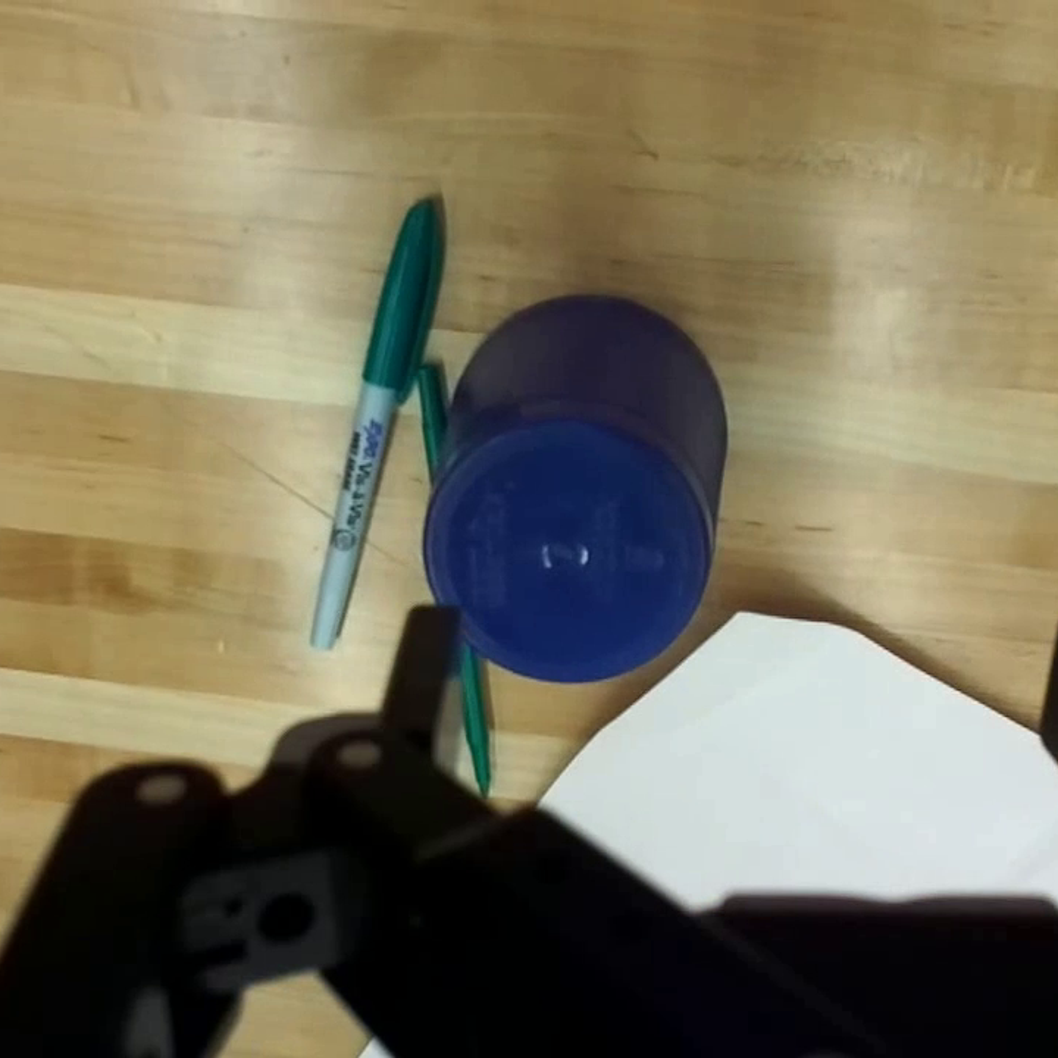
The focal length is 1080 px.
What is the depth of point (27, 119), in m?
0.297
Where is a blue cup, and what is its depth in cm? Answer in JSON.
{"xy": [569, 531], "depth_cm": 22.3}
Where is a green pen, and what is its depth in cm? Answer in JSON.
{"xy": [413, 281], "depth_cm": 29.6}
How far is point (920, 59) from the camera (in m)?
0.275
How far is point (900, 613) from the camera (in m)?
0.331
